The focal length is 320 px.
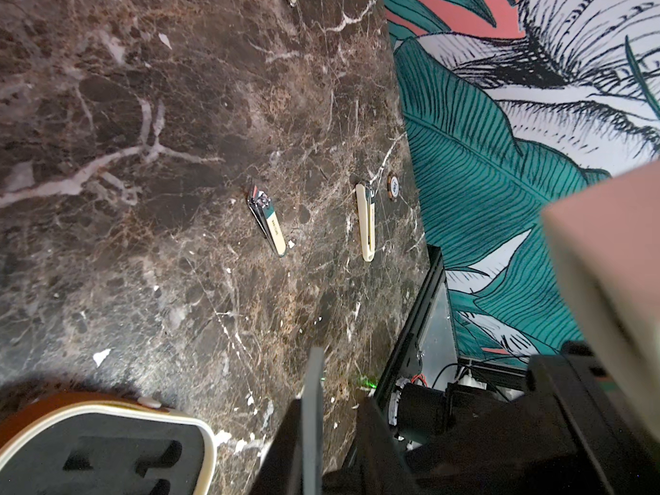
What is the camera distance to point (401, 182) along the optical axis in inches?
19.10

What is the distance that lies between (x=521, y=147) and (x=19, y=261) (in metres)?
0.576

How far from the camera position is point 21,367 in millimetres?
138

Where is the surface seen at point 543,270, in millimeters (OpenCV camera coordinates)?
(379, 37, 573)

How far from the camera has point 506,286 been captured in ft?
2.053

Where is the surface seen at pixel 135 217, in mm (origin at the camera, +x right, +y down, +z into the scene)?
(-104, -15, 172)

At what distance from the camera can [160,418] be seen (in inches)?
6.59

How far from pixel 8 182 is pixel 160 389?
0.120 meters

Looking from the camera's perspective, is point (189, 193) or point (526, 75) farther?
point (526, 75)

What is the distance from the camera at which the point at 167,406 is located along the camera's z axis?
0.191 m

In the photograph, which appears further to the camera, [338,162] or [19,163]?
[338,162]

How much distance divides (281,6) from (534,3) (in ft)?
1.159

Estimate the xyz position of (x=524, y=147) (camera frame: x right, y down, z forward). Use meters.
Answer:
(0.300, -0.145, 0.488)

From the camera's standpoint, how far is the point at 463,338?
0.751m

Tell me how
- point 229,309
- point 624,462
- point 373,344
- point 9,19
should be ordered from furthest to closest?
point 373,344, point 229,309, point 9,19, point 624,462

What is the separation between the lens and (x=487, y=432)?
0.322ft

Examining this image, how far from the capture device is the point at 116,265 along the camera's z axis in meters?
0.166

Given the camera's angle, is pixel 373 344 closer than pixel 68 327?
No

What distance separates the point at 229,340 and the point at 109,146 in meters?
0.132

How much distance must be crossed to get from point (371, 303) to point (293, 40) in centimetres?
27.8

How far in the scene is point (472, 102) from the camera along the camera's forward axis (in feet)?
1.618

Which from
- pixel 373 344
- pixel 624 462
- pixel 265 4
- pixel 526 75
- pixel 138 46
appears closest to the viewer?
pixel 624 462
